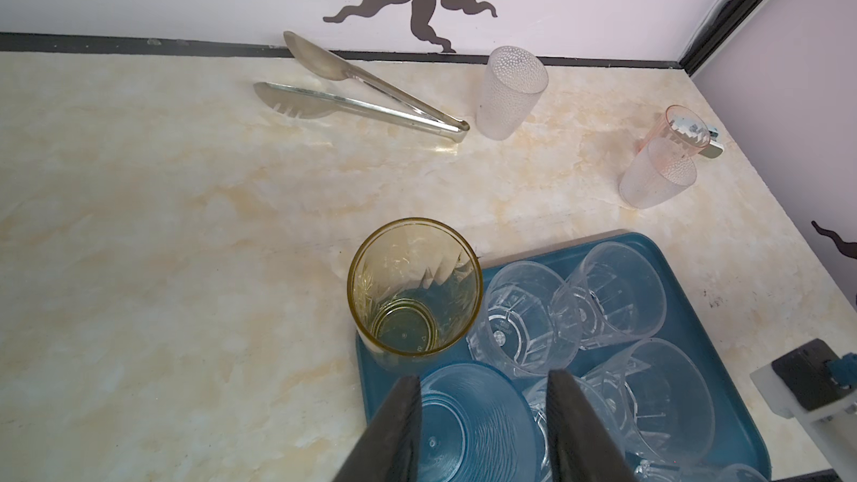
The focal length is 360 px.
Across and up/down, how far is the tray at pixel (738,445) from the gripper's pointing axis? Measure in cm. 27 cm right and 30 cm down
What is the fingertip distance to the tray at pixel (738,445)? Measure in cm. around 44 cm
